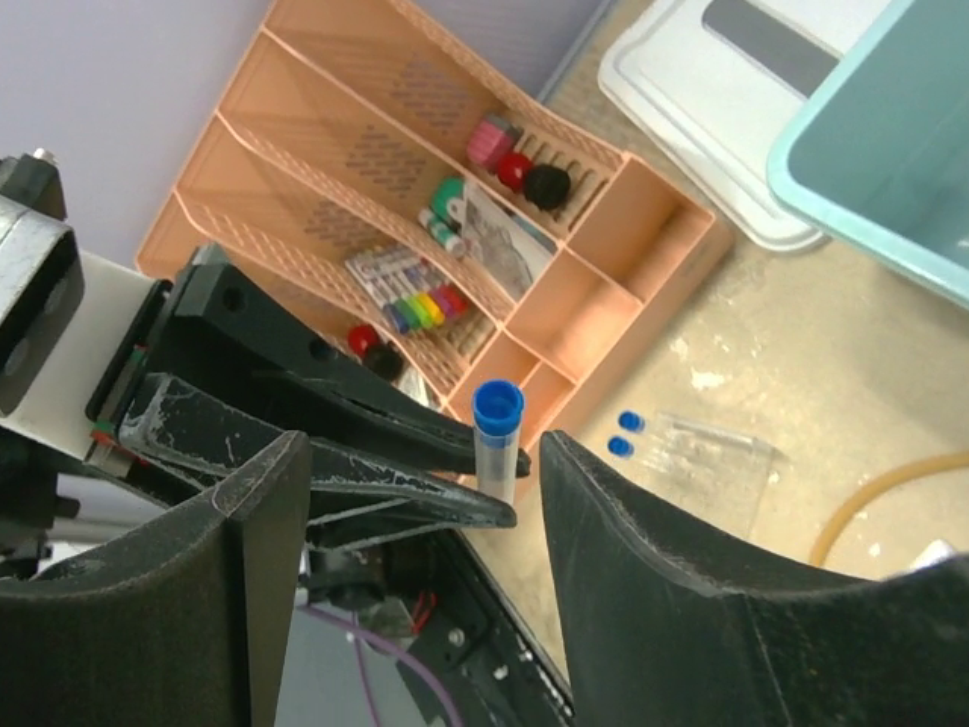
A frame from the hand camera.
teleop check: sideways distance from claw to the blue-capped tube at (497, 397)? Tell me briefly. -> 1.9 cm right, roughly.
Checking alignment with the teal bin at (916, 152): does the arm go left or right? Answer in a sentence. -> I'm going with right.
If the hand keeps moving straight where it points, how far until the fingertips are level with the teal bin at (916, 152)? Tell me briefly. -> Around 25.7 cm to go.
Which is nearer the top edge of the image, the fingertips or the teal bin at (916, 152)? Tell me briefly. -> The teal bin at (916, 152) is nearer the top of the image than the fingertips.
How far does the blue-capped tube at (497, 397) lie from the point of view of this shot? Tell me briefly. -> Roughly 17.4 cm.
